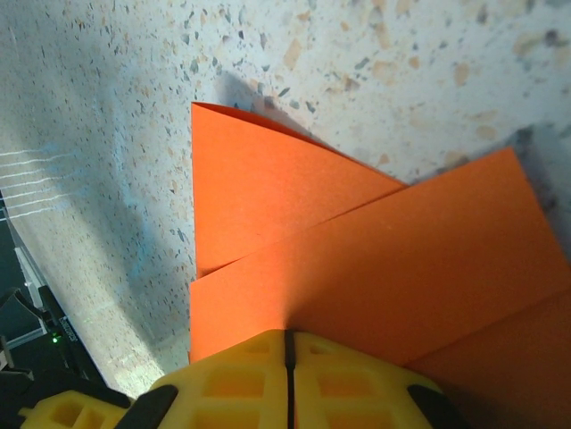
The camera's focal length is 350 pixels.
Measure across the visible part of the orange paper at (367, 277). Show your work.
Actual size: about 3.1 cm
Opposite edges: (347, 213), (395, 362)
Size in pixels = sqrt((395 - 347)^2 + (362 - 213)^2) = 157 px
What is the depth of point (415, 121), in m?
0.054
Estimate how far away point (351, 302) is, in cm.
7.0
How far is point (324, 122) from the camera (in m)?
0.066
